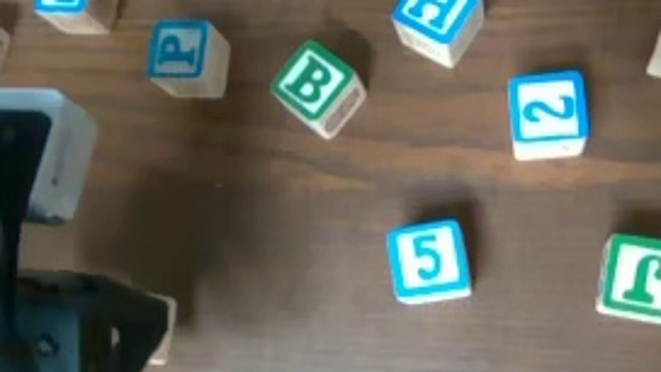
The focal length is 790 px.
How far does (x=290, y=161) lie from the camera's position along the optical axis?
0.39 m

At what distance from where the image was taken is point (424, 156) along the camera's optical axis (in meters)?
0.37

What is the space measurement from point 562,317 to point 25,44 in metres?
0.32

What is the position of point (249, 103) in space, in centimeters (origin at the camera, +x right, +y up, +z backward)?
(-4.2, 4.2, -40.0)

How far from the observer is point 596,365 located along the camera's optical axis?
0.34m

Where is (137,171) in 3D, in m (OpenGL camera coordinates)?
(-0.101, 0.007, -0.406)

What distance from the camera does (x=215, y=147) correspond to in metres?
0.40

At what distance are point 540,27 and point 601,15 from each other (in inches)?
1.07

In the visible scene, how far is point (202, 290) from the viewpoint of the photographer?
1.261ft

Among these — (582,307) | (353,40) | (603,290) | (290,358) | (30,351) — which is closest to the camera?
(30,351)

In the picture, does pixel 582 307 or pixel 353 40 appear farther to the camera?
pixel 353 40

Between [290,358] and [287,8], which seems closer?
[290,358]

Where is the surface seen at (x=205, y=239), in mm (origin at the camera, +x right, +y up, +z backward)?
(-62, -27, -390)

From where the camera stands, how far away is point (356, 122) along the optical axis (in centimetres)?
38.4

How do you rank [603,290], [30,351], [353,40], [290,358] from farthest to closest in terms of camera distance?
1. [353,40]
2. [290,358]
3. [603,290]
4. [30,351]

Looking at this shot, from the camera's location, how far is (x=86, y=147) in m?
0.28

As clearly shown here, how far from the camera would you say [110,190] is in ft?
1.34

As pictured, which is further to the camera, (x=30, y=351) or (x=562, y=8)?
(x=562, y=8)

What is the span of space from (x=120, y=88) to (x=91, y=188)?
5.6 centimetres

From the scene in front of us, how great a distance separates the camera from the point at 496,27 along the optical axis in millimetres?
378

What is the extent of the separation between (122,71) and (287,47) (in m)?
0.09

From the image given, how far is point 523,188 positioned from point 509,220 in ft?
0.05

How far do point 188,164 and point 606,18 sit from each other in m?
0.21
